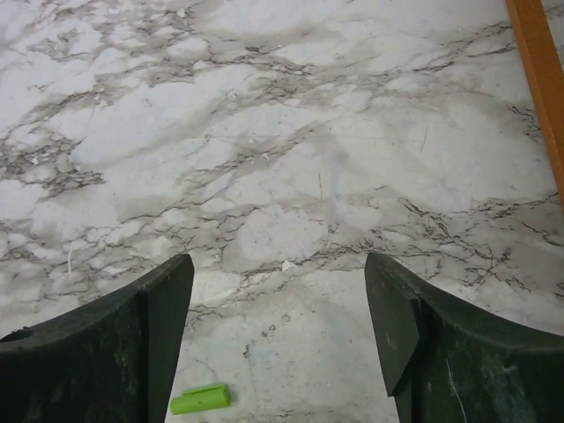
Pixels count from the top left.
Please identify which of point (389, 145) and point (70, 48) is nearest the camera.
point (389, 145)
Given point (174, 303) and point (460, 45), return the one farther from the camera.
point (460, 45)
please estimate depth for point (64, 367)
Report lengths in centimetres. Just the number.
7
How far off is point (274, 340) from whoever took this picture? Report lengths in centimetres. Just the number.
26
